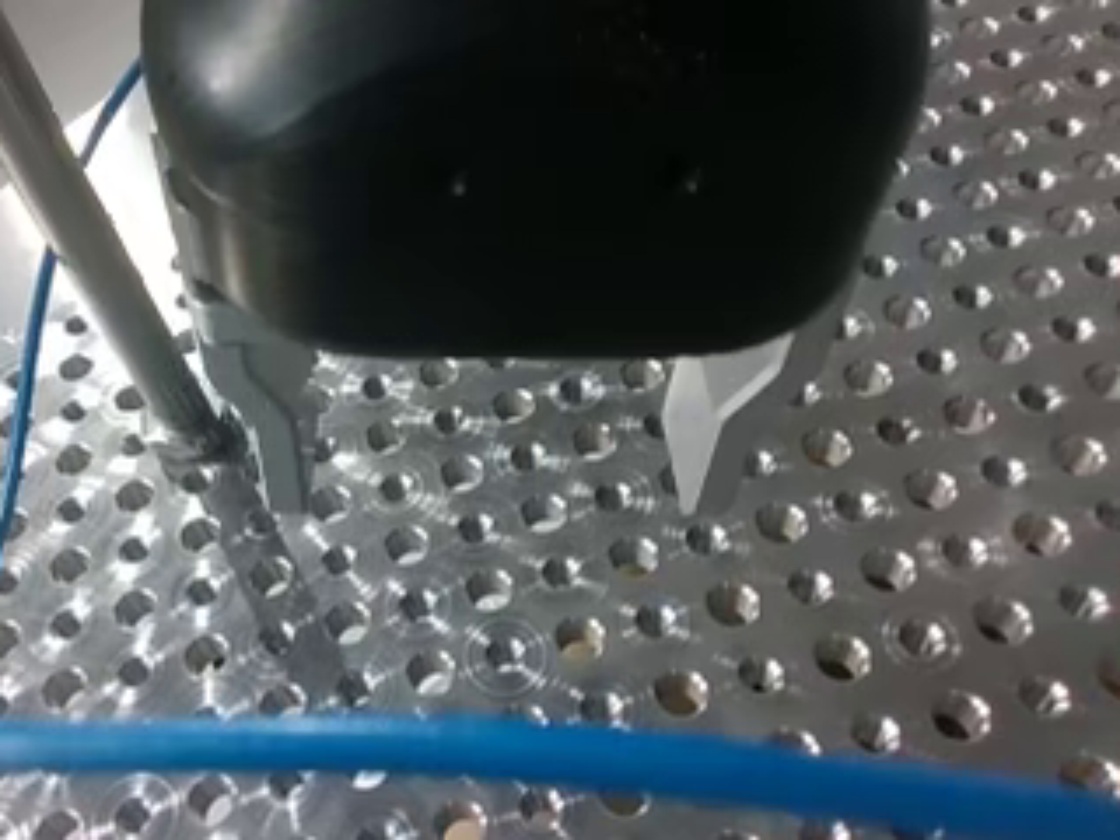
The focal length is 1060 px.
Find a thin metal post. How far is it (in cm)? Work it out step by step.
Location: (96, 253)
Endpoints: (47, 236), (99, 207)
Apparent span = sqrt((99 - 47)^2 + (236 - 207)^2) = 60 px
Real span: about 1.0 cm
Distance from the camera = focal length * real span / apparent span = 1060 * 1.0 / 60 = 17.7 cm
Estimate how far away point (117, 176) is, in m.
0.300
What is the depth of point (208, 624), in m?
0.212
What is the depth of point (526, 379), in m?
0.233
